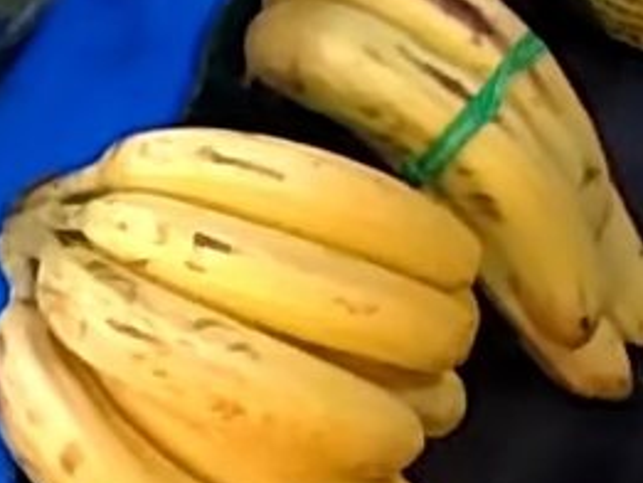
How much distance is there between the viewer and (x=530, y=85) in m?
0.66

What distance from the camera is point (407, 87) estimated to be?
64.1 centimetres

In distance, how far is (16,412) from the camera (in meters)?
0.55

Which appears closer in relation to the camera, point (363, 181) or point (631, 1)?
point (363, 181)

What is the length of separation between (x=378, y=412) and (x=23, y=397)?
12.7 cm

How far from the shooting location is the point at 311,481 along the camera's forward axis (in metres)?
0.58

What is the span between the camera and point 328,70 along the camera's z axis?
0.64m

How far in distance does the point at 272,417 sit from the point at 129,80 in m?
0.18

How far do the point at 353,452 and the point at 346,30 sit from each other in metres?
0.18

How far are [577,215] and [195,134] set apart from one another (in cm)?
19.4

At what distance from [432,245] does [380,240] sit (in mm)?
27

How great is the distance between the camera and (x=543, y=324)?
68.7 cm

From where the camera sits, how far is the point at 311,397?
0.56 metres

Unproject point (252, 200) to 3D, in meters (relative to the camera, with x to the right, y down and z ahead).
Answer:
(-0.024, -0.015, 0.563)

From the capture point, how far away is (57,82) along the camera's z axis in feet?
2.11

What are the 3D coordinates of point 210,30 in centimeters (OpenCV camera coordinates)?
(-4.9, -9.4, 69.9)

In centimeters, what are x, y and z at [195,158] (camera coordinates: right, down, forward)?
(-4.4, -2.9, 56.0)

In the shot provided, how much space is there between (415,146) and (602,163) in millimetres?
99

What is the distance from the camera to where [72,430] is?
0.54 m

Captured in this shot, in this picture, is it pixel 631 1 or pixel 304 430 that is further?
pixel 631 1
